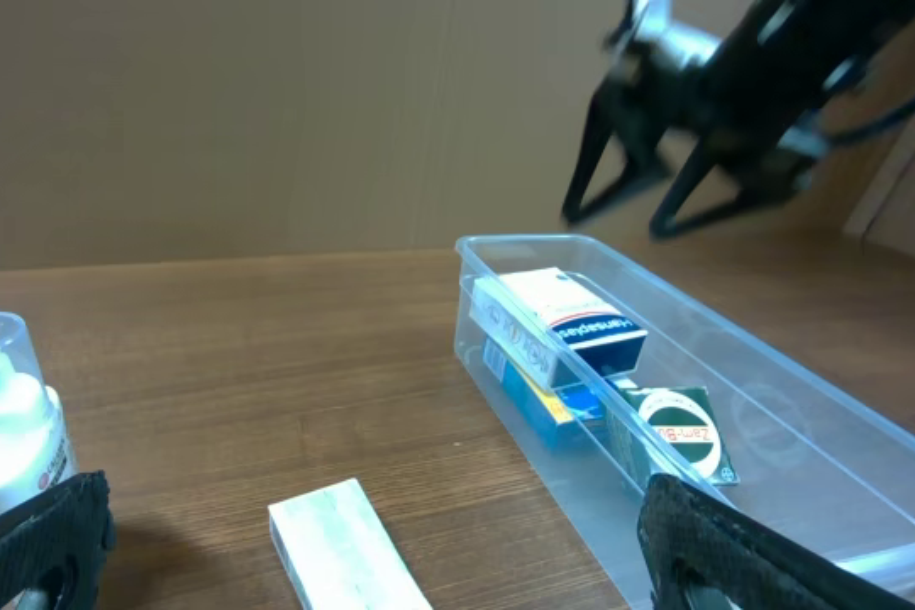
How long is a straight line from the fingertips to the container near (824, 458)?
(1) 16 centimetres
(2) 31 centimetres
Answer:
(2) 31 centimetres
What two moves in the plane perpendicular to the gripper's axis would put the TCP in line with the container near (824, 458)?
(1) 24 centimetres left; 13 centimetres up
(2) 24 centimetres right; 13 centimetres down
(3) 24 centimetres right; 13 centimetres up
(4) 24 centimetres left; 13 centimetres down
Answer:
(2) 24 centimetres right; 13 centimetres down
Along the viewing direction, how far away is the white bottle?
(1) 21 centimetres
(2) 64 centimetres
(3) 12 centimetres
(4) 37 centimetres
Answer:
(1) 21 centimetres
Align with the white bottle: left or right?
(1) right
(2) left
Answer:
(2) left
